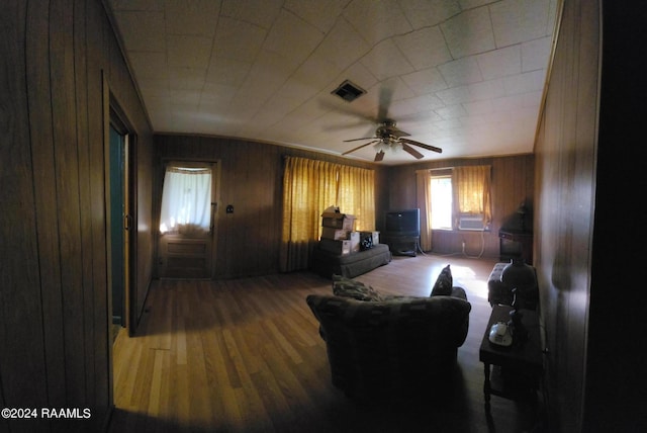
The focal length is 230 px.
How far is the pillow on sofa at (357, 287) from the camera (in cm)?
161.9
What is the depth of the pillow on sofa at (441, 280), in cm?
165.1
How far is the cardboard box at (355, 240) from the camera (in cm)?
412.5
